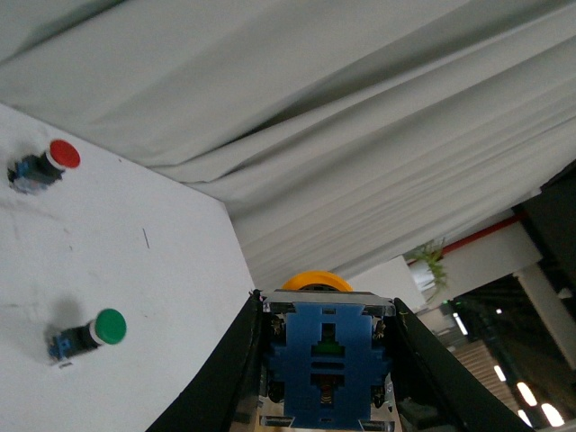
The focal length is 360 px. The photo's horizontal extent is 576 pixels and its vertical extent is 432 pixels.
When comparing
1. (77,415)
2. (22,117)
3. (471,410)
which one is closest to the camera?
(471,410)

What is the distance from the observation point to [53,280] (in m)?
0.41

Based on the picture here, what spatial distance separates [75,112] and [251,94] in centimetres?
25.9

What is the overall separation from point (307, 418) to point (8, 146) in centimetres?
51.2

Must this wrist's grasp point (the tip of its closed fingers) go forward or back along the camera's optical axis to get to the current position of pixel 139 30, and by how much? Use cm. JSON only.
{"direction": "forward", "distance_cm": 29.8}

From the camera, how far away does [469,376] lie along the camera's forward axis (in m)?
0.07

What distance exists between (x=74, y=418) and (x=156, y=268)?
0.872 feet

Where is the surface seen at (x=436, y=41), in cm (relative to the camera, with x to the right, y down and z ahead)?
(26.2, -31.8, 63.3)

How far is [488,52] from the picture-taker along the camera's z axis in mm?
680

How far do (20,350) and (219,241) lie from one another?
543 millimetres

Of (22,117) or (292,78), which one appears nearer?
(22,117)

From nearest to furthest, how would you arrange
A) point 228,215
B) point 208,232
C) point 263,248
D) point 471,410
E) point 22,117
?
point 471,410 < point 22,117 < point 208,232 < point 228,215 < point 263,248

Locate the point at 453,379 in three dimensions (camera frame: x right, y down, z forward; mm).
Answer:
(32, 31, 69)

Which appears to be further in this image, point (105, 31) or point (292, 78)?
point (292, 78)

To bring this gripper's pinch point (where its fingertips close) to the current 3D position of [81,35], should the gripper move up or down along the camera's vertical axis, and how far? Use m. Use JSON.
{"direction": "up", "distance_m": 0.222}

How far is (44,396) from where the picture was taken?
344mm

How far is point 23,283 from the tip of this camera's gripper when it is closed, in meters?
0.40

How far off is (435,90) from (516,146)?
63.9 centimetres

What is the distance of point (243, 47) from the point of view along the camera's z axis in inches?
19.34

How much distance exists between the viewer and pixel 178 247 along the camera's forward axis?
692 mm

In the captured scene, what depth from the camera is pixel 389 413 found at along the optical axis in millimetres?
86

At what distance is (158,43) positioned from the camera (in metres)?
0.43

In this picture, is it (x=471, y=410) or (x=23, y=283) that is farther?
(x=23, y=283)

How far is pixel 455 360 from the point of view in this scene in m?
0.07

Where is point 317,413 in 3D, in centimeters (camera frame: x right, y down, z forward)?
(0.7, 4.6, 8.5)

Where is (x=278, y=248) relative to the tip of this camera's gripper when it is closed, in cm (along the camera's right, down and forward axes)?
(-4.1, 7.0, 107.3)

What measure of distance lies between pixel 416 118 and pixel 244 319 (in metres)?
0.90
